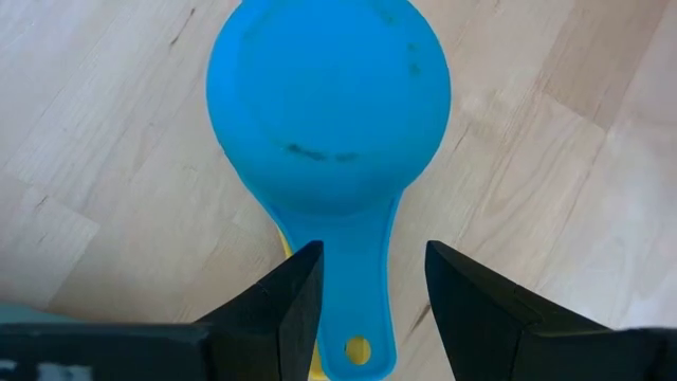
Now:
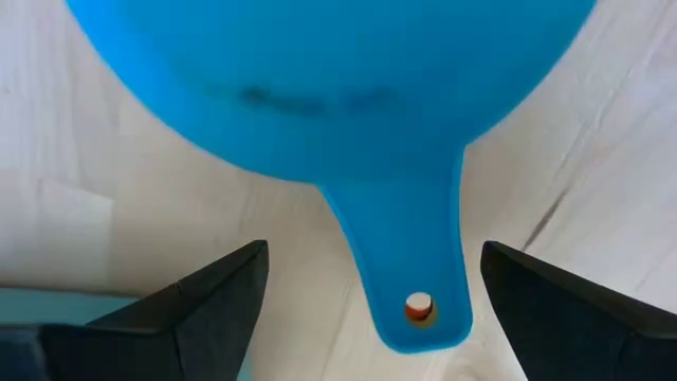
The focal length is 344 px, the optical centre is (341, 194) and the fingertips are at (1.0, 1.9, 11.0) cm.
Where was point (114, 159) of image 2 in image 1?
[120, 195]
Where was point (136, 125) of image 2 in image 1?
[153, 174]
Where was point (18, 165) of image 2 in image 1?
[36, 181]
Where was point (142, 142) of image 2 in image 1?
[151, 187]
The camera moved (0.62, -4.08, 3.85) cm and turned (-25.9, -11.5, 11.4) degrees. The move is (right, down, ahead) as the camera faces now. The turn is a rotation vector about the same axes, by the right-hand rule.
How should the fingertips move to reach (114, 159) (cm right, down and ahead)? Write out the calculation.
In image 1: (120, 195)
Lens distortion: small
Corrected for the turn = (120, 195) rotated by (25.9, 11.5, -11.4) degrees = (185, 76)
Parallax in y = 76 − 159 = -83 px
Pixels from centre = 76 − 194 = -118 px
Depth = (focal length × move down − pixels from centre × move ahead) / parallax = (344 × (-4.08) − (-118) × 3.85) / (-83) = (-1403.52 − (-454.3)) / (-83) = -949.22 / (-83) = 11.4 cm
Right of the camera = (x − centre x) × depth / focal length = (114 − 341) × 11.4 / 344 = -7.5 cm
Down from the camera = (y − centre y) × depth / focal length = (159 − 194) × 11.4 / 344 = -1.2 cm
Offset = (right, down, depth) − fingertips = (-7.5, -1.2, 11.4) − (1.0, 1.9, 11.0) = (-8.5, -3.1, 0.4) cm
Between the fingers? no
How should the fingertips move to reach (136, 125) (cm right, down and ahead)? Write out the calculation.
In image 1: (153, 174)
Lens distortion: small
Corrected for the turn = (153, 174) rotated by (25.9, 11.5, -11.4) degrees = (204, 47)
Parallax in y = 47 − 125 = -78 px
Pixels from centre = 47 − 194 = -147 px
Depth = (focal length × move down − pixels from centre × move ahead) / parallax = (344 × (-4.08) − (-147) × 3.85) / (-78) = (-1403.52 − (-565.95)) / (-78) = -837.57 / (-78) = 10.7 cm
Right of the camera = (x − centre x) × depth / focal length = (136 − 341) × 10.7 / 344 = -6.4 cm
Down from the camera = (y − centre y) × depth / focal length = (125 − 194) × 10.7 / 344 = -2.1 cm
Offset = (right, down, depth) − fingertips = (-6.4, -2.1, 10.7) − (1.0, 1.9, 11.0) = (-7.4, -4.0, -0.3) cm
Between the fingers? no
